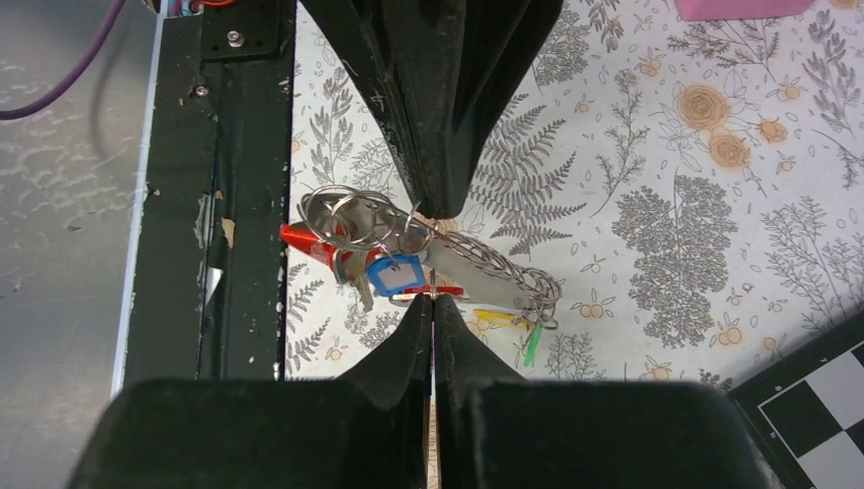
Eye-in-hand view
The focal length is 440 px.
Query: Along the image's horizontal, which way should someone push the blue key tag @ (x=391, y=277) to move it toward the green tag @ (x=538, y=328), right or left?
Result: Right.
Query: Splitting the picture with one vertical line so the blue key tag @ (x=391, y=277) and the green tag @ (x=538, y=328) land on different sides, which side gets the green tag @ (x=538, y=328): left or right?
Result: Right.
